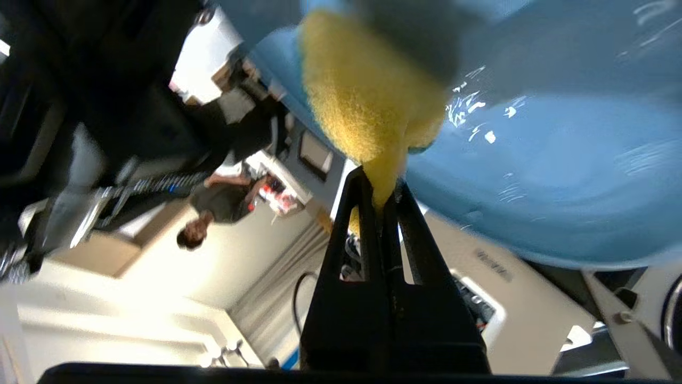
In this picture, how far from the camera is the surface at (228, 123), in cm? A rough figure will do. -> Roughly 39 cm.
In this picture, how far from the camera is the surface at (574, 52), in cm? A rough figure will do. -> Roughly 10 cm.
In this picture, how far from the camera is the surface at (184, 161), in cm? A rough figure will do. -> Roughly 17 cm.
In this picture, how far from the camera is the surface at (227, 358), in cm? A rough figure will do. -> Roughly 405 cm.
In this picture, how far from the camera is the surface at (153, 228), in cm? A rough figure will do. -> Roughly 338 cm.
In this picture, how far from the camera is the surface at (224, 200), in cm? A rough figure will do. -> Roughly 269 cm.
